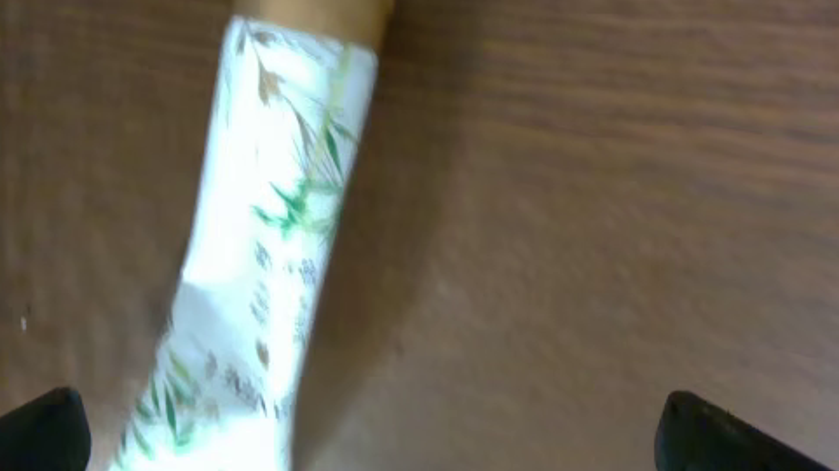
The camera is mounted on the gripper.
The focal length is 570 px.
1. I need the distance between the fingertips and the white leaf-printed tube near [203, 457].
Approximately 5 inches
